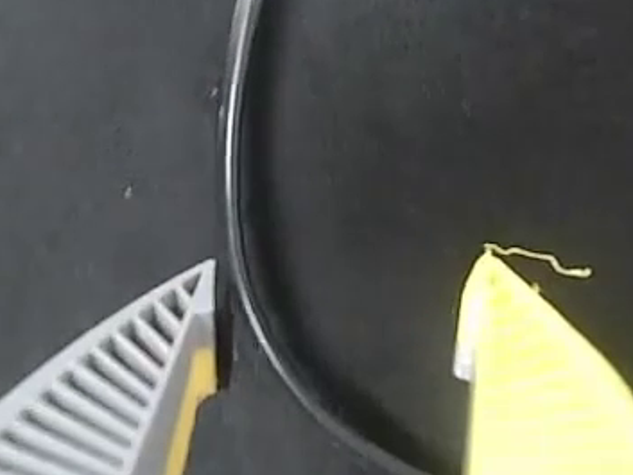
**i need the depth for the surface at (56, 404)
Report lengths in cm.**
Around 9 centimeters

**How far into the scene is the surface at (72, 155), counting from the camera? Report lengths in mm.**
Around 156 millimeters

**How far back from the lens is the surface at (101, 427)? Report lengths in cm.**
Around 9 centimeters

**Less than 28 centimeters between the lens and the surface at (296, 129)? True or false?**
True

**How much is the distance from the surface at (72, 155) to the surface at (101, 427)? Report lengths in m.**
Around 0.08 meters

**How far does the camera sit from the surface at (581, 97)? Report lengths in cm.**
Around 16 centimeters

